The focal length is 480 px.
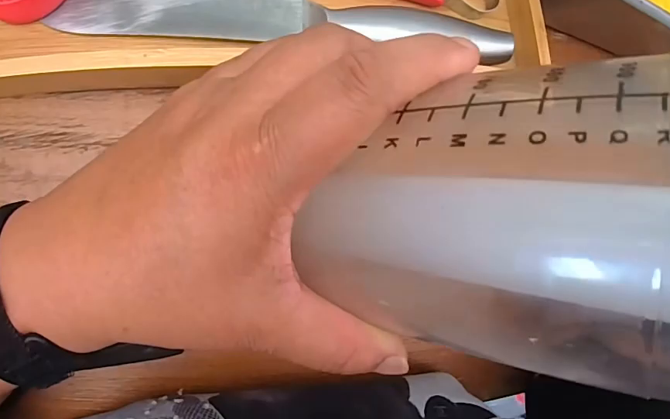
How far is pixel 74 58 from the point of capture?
20.2 centimetres

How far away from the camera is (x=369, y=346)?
0.14 meters

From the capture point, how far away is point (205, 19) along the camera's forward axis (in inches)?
9.35

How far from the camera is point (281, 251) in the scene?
138 millimetres

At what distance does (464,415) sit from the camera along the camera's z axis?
0.21 meters

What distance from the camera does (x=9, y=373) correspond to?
0.14 meters

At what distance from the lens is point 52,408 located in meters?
0.23

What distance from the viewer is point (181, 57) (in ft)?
0.70
